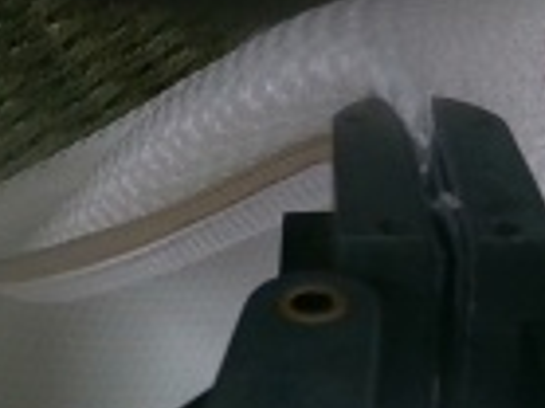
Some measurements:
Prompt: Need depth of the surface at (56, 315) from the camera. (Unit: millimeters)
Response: 214 mm.

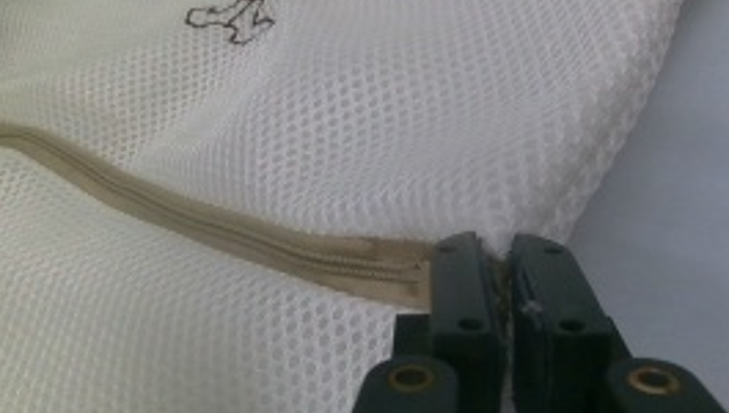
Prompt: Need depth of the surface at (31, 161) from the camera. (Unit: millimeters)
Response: 261 mm.

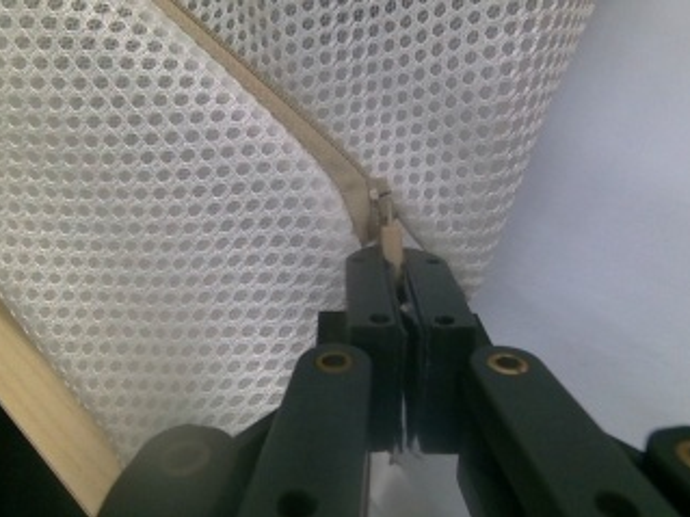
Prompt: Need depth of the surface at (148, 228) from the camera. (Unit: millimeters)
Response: 113 mm.

